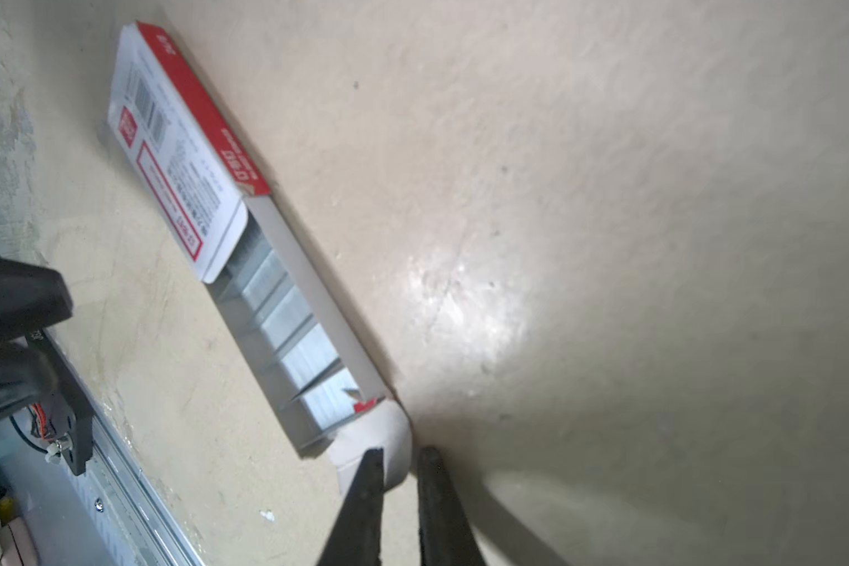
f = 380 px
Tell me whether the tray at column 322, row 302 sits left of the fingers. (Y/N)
Y
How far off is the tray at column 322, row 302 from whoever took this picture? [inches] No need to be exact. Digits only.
4
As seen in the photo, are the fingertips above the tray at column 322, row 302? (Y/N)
N
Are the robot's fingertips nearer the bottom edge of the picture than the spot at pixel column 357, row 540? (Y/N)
N
